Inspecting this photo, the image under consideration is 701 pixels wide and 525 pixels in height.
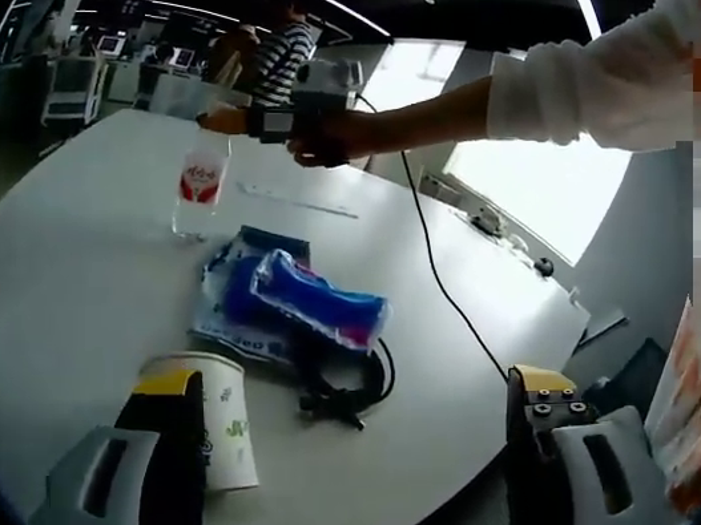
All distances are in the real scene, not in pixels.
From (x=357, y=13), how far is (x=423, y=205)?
3.91 metres

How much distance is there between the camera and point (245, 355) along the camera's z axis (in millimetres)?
208

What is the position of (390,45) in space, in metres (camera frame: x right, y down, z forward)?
(0.672, -3.698, 3.723)

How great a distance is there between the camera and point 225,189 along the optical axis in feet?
1.60

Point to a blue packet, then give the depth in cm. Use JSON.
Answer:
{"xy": [317, 302], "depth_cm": 27.4}

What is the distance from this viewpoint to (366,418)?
0.23 m

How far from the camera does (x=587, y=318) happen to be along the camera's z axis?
111.1cm

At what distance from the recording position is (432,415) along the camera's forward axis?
25.9cm

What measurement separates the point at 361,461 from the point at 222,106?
14.17 inches

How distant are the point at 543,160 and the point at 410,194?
5.619 ft

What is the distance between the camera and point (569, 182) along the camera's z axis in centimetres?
181.3

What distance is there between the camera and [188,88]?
82.1cm

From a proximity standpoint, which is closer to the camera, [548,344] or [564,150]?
[548,344]

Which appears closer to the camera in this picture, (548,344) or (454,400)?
(454,400)

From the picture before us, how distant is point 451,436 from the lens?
0.786 ft

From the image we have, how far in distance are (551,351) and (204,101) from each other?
56.47 inches

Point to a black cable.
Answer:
(355, 392)

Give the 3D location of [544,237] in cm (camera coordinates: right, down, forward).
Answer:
(169.5, -20.0, 202.2)

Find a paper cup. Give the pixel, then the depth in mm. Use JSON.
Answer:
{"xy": [218, 433], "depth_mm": 116}

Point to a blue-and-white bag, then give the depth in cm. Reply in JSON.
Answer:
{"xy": [234, 331], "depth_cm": 22.8}

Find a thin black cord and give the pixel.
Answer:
[440, 286]

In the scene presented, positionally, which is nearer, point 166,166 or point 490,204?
point 166,166

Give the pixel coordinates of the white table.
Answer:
[53, 294]
